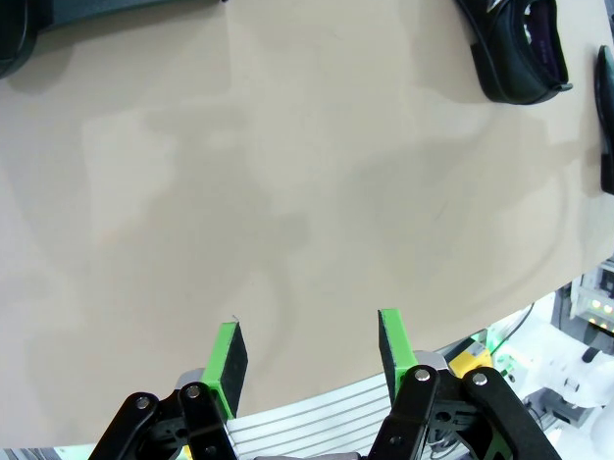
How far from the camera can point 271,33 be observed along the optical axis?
0.27 meters

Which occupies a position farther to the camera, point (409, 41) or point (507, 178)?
point (507, 178)

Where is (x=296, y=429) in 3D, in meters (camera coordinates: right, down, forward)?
(-0.018, 0.338, 0.540)

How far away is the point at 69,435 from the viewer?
283 mm

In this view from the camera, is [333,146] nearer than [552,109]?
Yes

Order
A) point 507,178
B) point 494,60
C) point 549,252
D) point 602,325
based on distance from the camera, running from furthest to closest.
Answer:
point 602,325
point 549,252
point 507,178
point 494,60

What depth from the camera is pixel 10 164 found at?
0.22 m

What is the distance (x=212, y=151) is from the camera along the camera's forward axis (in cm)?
28.0

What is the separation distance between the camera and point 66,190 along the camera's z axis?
9.67 inches

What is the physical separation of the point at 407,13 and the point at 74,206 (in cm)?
36.0

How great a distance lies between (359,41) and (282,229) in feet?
0.62

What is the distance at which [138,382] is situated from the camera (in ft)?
0.98

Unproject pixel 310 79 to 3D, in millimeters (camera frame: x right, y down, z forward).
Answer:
(3, -131, 292)

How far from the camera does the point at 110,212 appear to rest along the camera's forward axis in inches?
10.33

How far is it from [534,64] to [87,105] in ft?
1.34

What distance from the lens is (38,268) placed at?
0.25m

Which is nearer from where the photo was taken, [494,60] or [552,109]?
[494,60]

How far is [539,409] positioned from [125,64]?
3.52 meters

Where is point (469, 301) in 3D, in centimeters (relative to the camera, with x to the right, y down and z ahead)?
(20.6, 9.0, 41.4)

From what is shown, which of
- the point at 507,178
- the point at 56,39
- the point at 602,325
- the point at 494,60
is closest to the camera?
the point at 56,39

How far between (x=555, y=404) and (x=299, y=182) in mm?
3097

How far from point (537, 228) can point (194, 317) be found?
455mm

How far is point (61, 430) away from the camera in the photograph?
0.915ft
